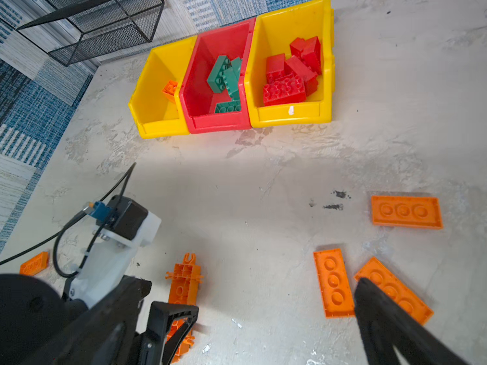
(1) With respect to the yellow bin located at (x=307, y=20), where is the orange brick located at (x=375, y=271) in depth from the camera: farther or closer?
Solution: closer
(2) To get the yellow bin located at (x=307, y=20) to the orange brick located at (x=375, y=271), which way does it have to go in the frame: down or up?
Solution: down
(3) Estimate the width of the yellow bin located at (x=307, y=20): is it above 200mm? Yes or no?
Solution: no
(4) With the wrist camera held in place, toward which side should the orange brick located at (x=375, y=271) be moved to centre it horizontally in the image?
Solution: left
